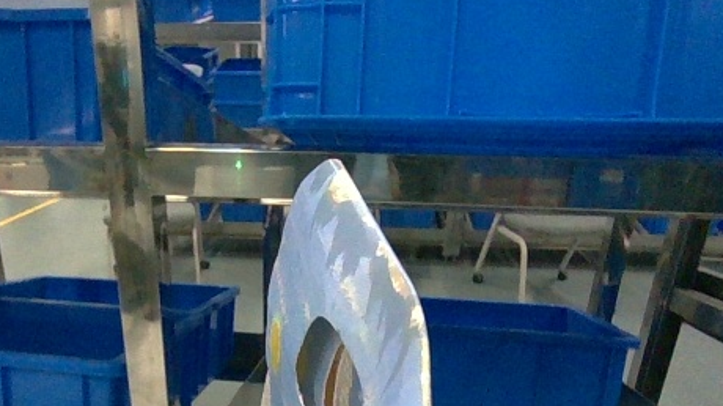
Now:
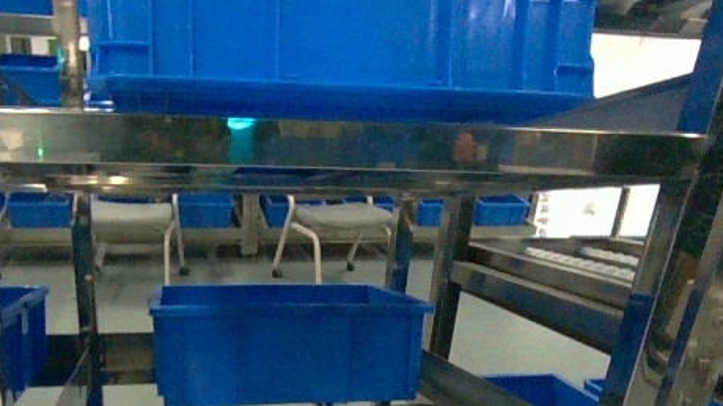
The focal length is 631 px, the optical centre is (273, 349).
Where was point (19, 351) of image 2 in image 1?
[206, 348]
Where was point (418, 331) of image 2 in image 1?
[619, 367]
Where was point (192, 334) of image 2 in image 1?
hidden
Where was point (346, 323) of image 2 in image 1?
[532, 351]
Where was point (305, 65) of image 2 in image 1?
[480, 99]
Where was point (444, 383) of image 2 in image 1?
out of view
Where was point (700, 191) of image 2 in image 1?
out of view
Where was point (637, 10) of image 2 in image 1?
out of view
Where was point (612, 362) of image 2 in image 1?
out of view
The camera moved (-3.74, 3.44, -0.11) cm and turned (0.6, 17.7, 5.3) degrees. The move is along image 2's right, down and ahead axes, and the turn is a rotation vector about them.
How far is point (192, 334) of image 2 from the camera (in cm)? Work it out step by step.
Match in image 1: hidden, so can't triangulate
Depth ≈ 102.0 cm
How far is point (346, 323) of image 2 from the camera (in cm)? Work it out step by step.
Match in image 1: (532, 351)
Lens distortion: small
Corrected for the turn = (532, 351) rotated by (-0.6, -17.7, -5.3) degrees = (324, 344)
Disparity in x = 324 − 346 = -22 px
Pixels from centre = 324 − 273 = 51 px
Depth = (focal length × move right − pixels from centre × move ahead) ÷ disparity = (631 × (-3.74) − 51 × (-0.11)) ÷ (-22) = (-2359.94 − (-5.61)) ÷ (-22) = -2354.33 ÷ (-22) = 107.0 cm
